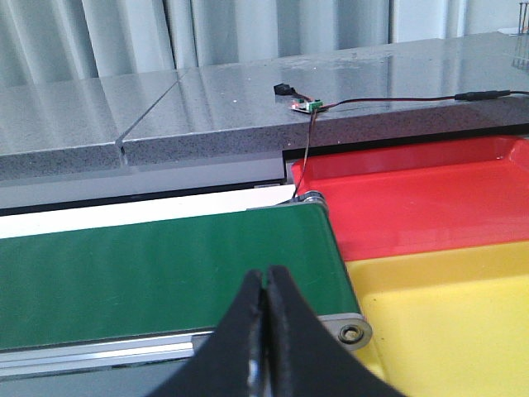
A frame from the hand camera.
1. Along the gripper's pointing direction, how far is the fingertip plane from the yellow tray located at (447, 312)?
187 millimeters
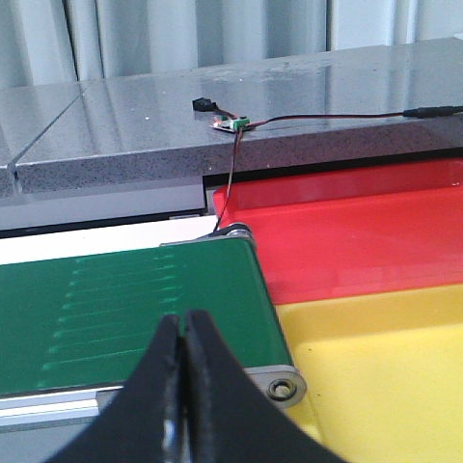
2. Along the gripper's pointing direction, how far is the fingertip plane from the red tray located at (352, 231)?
388 millimeters
